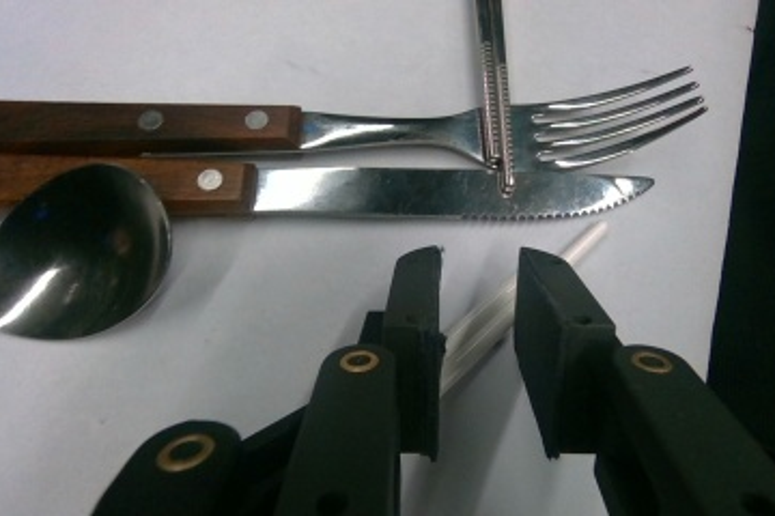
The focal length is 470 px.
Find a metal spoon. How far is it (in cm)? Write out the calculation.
Position in the image: (76, 252)
Edges: (75, 168), (75, 336)
Span in pixels = 336 - 168 = 168 px
Actual span ~ 3.7 cm
Depth = focal length * actual span / span in pixels = 470 * 3.7 / 168 = 10.4 cm
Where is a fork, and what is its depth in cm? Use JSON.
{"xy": [571, 136], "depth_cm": 13.3}
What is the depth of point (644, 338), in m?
0.115
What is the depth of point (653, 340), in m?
0.115
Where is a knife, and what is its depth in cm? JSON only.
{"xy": [203, 188], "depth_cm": 11.2}
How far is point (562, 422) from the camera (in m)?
0.074
